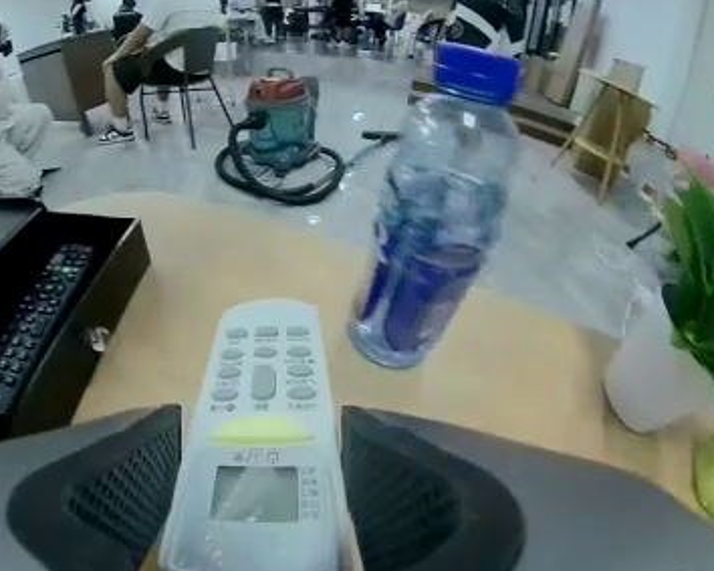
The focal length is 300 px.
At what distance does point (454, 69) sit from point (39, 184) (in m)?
1.86

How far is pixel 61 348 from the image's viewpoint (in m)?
0.13

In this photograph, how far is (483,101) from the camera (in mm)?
125

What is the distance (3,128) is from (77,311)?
5.761 ft

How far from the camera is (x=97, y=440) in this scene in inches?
2.04

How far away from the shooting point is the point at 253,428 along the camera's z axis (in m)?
0.09

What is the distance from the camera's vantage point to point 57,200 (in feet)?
3.13

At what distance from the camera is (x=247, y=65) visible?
127.32 inches

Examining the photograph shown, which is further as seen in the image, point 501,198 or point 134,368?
point 134,368

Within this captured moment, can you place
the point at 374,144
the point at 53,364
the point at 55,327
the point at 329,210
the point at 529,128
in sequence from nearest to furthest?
1. the point at 53,364
2. the point at 55,327
3. the point at 329,210
4. the point at 374,144
5. the point at 529,128

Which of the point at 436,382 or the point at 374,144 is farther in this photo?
the point at 374,144

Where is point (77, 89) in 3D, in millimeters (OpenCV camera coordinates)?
(-1811, -1362, 1242)

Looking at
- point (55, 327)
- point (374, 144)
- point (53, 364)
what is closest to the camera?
point (53, 364)

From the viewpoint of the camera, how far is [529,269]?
1.20 m

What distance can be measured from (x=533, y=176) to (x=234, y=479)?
7.697 ft

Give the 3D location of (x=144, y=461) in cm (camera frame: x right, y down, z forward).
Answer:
(-5.4, 5.1, 6.4)

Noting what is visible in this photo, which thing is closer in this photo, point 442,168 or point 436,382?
point 442,168

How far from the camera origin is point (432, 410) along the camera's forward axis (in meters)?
0.23

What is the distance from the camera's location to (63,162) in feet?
3.95

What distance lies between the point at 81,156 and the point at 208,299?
202.0 centimetres

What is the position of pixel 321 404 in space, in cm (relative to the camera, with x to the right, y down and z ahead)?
(-1.1, 4.1, 10.3)

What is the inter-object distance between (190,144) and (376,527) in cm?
196.4

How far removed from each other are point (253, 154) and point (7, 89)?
134.4cm
